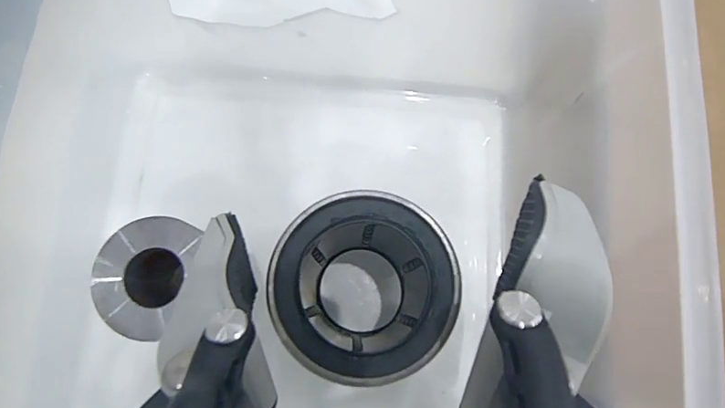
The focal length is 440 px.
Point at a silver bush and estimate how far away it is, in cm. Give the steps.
Location: (144, 279)
Endpoints: (114, 330), (161, 216)
Apparent size = √((161 − 114)² + (330 − 216)²) = 123 px
Real size ≈ 3.7 cm
Depth = focal length × real size ÷ apparent size = 440 × 3.7 ÷ 123 = 13.2 cm
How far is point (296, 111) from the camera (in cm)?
19.8
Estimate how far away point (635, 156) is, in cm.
11.5
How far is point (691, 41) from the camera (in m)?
0.106
